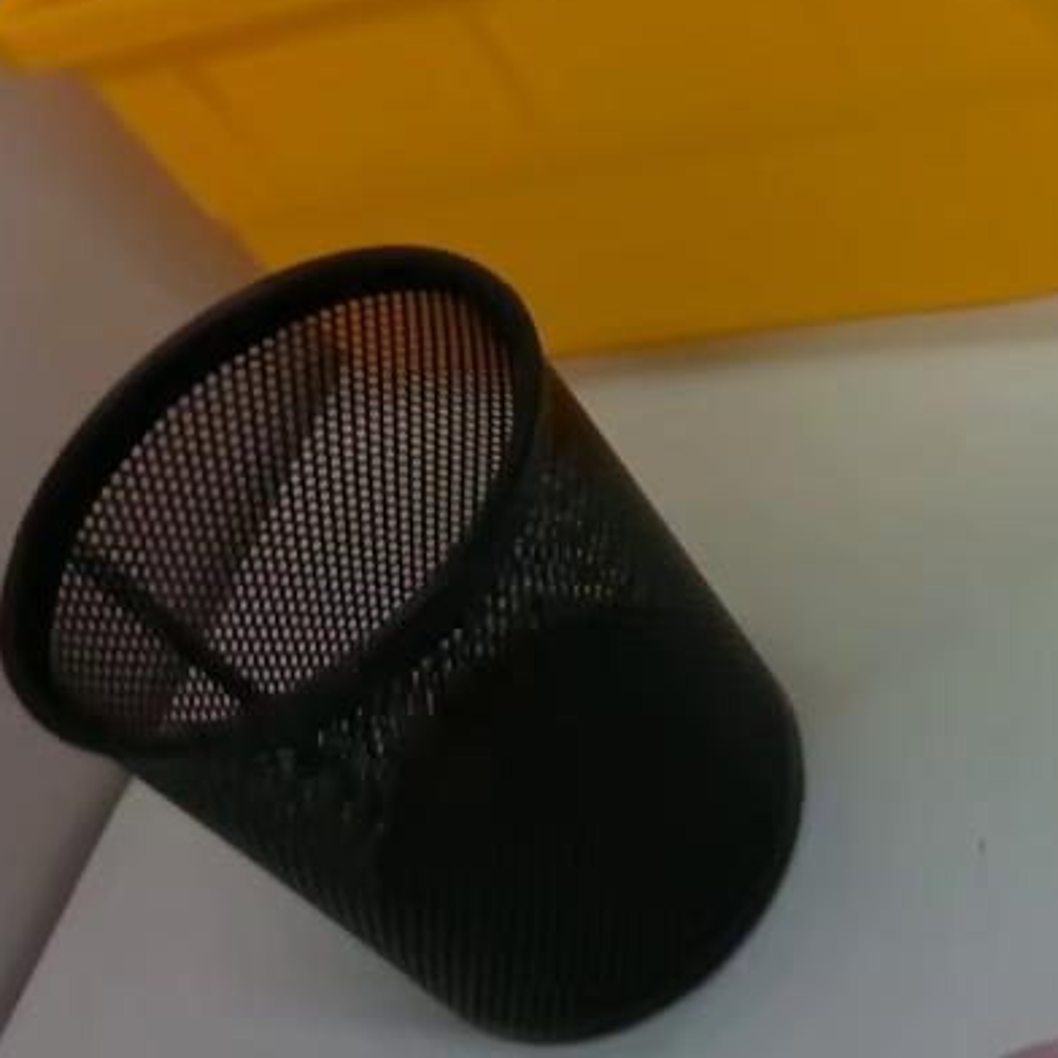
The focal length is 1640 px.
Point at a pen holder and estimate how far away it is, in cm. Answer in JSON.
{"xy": [400, 657], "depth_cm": 19.8}
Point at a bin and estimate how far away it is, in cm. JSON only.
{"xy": [700, 60], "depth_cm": 28.7}
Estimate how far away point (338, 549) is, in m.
0.278
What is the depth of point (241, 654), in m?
0.270
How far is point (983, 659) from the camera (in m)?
0.285
